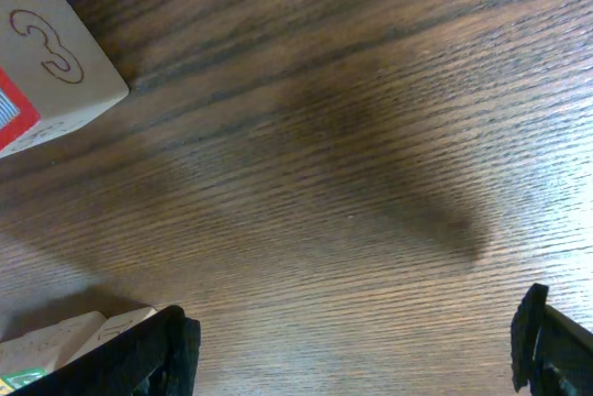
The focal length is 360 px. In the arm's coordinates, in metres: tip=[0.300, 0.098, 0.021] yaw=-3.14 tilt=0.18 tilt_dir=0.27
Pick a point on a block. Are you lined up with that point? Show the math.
Block: at (57, 84)
Going straight down, the gripper lands at: (352, 256)
Offset right in the picture ≈ -0.073 m
Offset up in the picture ≈ 0.059 m
Picture right, in the arm's axes = (cos(yaw), sin(yaw)) = (cos(-3.14), sin(-3.14)) = (-1.000, -0.002)
Picture up, in the arm's axes = (-sin(yaw), cos(yaw)) = (0.002, -1.000)
Move = offset right × picture right + offset up × picture up = -0.073 × (-1.000, -0.002) + 0.059 × (0.002, -1.000) = (0.073, -0.059) m
Target = tip + move = (0.300, 0.098) + (0.073, -0.059) = (0.373, 0.039) m
Length of the move = √(0.073² + (-0.059)²) = 0.094 m
Lined up (within 0.02 m)? 0.094 ≥ 0.02, so no
